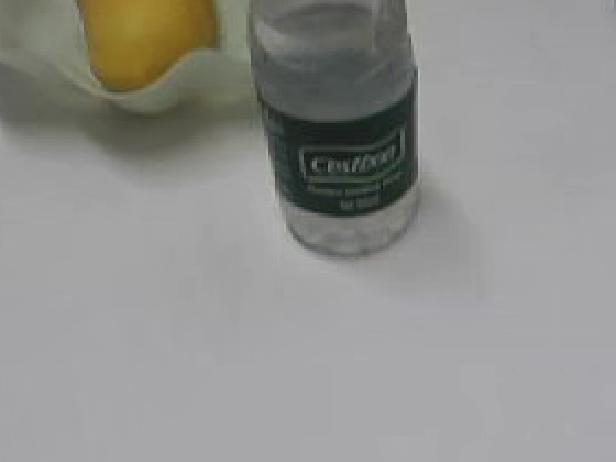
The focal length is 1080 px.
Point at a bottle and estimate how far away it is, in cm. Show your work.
Location: (328, 34)
Edge pixels: (252, 49), (404, 27)
Span in the image = sqrt((404 - 252)**2 + (49 - 27)**2) = 154 px
Real span ~ 5.5 cm
Distance from the camera = focal length * real span / span in the image = 1080 * 5.5 / 154 = 38.6 cm
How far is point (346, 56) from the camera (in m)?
0.383
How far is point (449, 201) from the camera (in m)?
0.476
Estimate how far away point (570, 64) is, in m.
0.533
